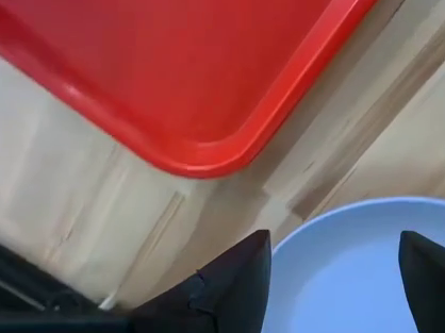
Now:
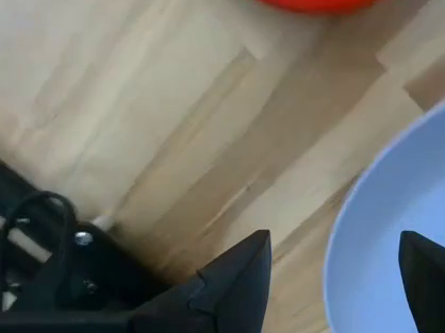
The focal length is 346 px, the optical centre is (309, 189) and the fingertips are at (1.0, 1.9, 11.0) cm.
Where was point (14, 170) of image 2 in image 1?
[47, 274]
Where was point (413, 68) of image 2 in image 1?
[288, 194]
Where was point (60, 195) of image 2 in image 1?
[78, 288]
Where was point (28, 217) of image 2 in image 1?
[59, 305]
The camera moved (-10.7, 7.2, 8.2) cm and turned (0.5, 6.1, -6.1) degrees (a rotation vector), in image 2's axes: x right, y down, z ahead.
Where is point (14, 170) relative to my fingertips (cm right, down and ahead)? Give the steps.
Match in image 1: (47, 274)
Lens distortion: small
With the camera's turn undone = (47, 274) rotated by (-0.5, -6.1, 6.1) degrees = (-26, 252)
Disparity in y = 252 − 170 = 82 px
Pixels from centre = 252 − 189 = 63 px
Depth = (focal length × move down − pixels from centre × move ahead) ÷ disparity = (346 × 7.2 − 63 × 8.2) ÷ 82 = (2491.2 − 516.6) ÷ 82 = 1974.6 ÷ 82 = 24.1 cm
Right of the camera ≈ -20.9 cm
Down from the camera ≈ -1.3 cm
Offset = (right, down, depth) − fingertips = (-20.9, -1.3, 24.1) − (1.0, 1.9, 11.0) = (-21.9, -3.2, 13.1) cm
Would closing now pinch that exact spot? no
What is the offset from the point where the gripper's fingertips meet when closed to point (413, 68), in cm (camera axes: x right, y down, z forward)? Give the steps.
Match in image 1: (288, 194)
Lens distortion: small
With the camera's turn undone = (288, 194) rotated by (-0.5, -6.1, 6.1) degrees = (250, 193)
Disparity in x = 250 − 413 = -163 px
Pixels from centre = 250 − 309 = -59 px
Depth = (focal length × move right − pixels from centre × move ahead) ÷ disparity = (346 × (-10.7) − (-59) × 8.2) ÷ (-163) = (-3702.2 − (-483.8)) ÷ (-163) = -3218.4 ÷ (-163) = 19.7 cm
Right of the camera = (x − centre x) × depth ÷ focal length = (413 − 309) × 19.7 ÷ 346 = 5.9 cm
Down from the camera = (y − centre y) × depth ÷ focal length = (68 − 189) × 19.7 ÷ 346 = -6.9 cm
Offset = (right, down, depth) − fingertips = (5.9, -6.9, 19.7) − (1.0, 1.9, 11.0) = (4.9, -8.8, 8.7) cm
Would closing now pinch that exact spot? no
